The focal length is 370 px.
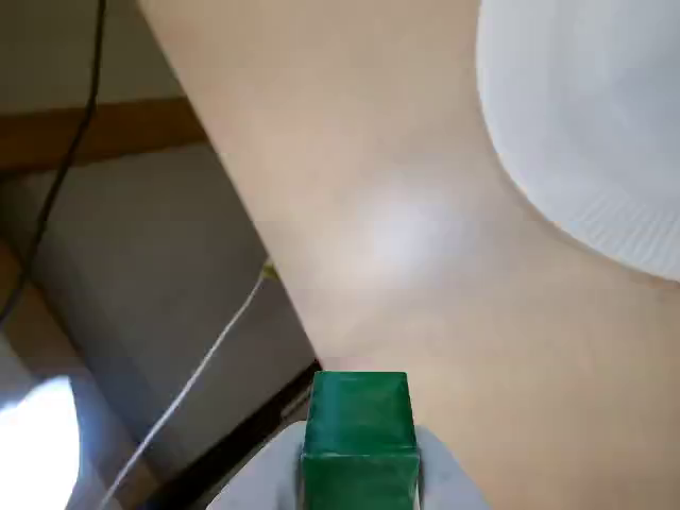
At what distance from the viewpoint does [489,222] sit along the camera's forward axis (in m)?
0.183

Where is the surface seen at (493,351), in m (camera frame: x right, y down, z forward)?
(0.108, 0.043, 0.218)

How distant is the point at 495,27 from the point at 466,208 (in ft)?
0.250

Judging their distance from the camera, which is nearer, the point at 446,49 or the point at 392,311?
the point at 446,49

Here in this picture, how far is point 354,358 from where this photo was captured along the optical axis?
0.305 m

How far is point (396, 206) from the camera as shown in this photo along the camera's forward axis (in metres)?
0.211

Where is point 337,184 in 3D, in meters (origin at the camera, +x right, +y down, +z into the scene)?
(0.017, -0.059, 0.229)

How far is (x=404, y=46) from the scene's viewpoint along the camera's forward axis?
0.166 metres

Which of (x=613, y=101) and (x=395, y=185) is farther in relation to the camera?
(x=395, y=185)

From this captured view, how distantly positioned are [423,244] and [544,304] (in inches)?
2.63

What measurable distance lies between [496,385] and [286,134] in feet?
0.669

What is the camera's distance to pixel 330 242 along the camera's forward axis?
0.844ft

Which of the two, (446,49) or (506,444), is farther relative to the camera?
(506,444)

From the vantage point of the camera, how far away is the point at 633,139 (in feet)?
0.440

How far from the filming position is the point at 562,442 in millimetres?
220

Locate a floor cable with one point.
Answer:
(203, 362)

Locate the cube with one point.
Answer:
(358, 420)

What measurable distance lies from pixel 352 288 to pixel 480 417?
0.401 ft

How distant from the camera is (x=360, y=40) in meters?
0.176
